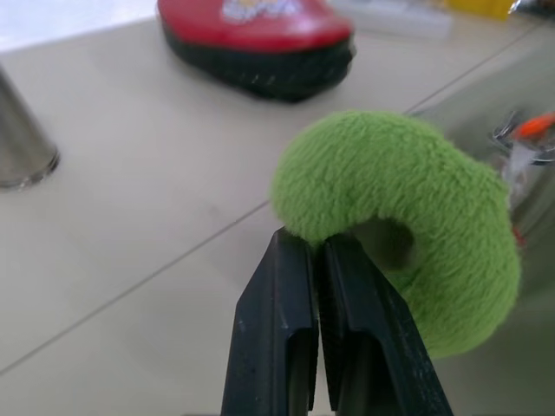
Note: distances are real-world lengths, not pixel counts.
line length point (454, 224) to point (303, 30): 31 cm
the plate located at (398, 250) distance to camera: not found
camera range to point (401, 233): 9 cm
